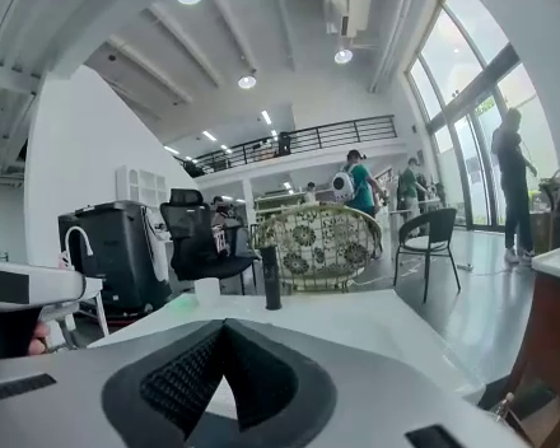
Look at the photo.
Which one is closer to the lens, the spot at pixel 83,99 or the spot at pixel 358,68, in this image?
spot at pixel 83,99
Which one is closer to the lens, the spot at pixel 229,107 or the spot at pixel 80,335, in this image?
spot at pixel 80,335
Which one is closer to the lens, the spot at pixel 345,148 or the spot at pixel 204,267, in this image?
spot at pixel 204,267
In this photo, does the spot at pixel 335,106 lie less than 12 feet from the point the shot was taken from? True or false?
False
